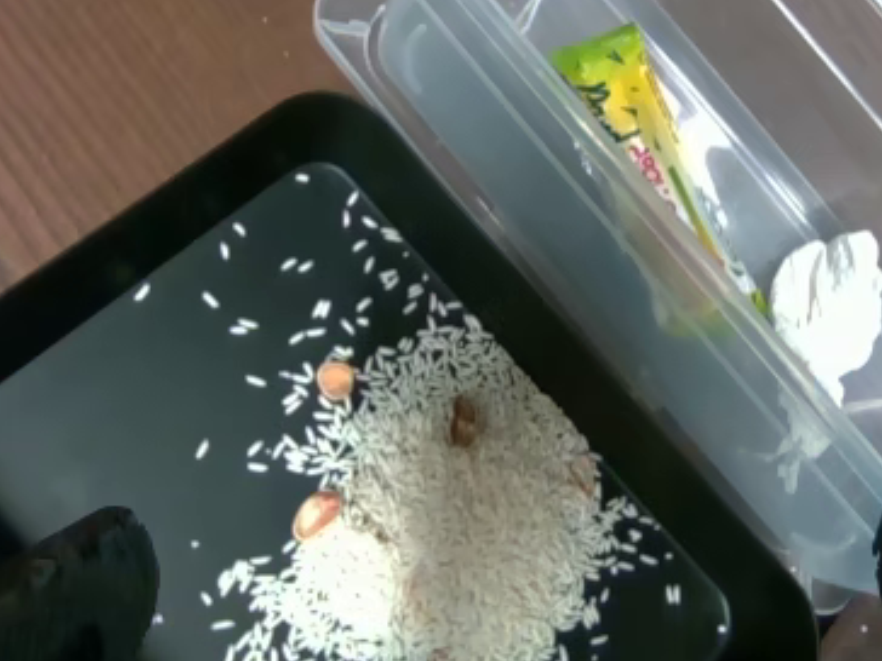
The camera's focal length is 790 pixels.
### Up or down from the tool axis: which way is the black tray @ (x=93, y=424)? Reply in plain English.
Go down.

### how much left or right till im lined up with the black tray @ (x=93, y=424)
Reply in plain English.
Just about 14.0 cm left.

